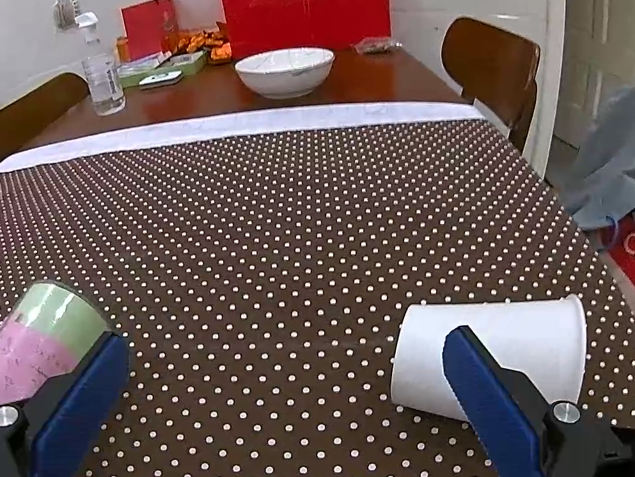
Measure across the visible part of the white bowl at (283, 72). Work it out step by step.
Actual size: about 14.7 cm
Edge pixels: (241, 80), (331, 67)
Size in pixels = sqrt((331 - 241)^2 + (80 - 67)^2) = 91 px
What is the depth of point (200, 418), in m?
0.20
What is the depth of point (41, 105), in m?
0.81
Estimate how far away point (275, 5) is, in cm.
85.4
